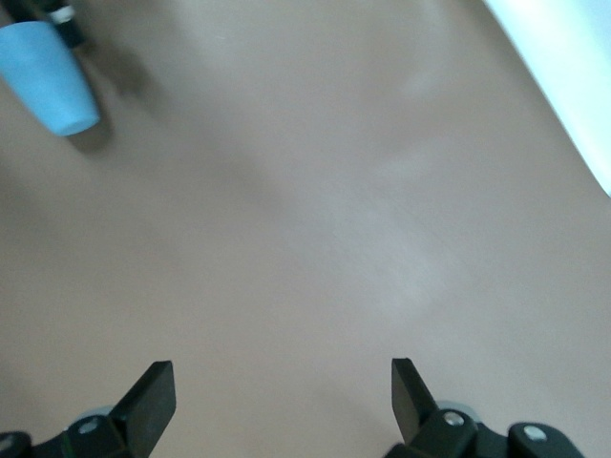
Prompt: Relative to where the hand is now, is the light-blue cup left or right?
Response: Left.

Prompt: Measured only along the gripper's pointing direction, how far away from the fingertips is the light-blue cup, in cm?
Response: 25.5 centimeters.

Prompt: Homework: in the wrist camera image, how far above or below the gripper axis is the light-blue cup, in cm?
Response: Up: 20.2 centimeters.

